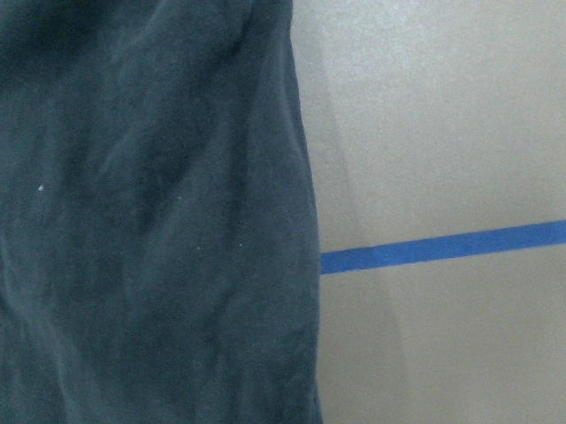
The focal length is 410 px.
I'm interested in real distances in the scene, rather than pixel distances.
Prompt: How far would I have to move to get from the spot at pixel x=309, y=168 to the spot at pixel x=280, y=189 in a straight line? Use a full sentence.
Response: The real-world distance between the spot at pixel x=309, y=168 and the spot at pixel x=280, y=189 is approximately 18mm.

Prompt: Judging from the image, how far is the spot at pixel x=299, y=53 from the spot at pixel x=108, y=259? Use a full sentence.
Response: The 3D distance between the spot at pixel x=299, y=53 and the spot at pixel x=108, y=259 comes to 129mm.

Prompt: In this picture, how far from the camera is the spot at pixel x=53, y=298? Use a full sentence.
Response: The camera is separated from the spot at pixel x=53, y=298 by 175mm.

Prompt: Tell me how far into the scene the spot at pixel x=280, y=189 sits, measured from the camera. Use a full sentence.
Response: The picture puts the spot at pixel x=280, y=189 at a depth of 171mm.

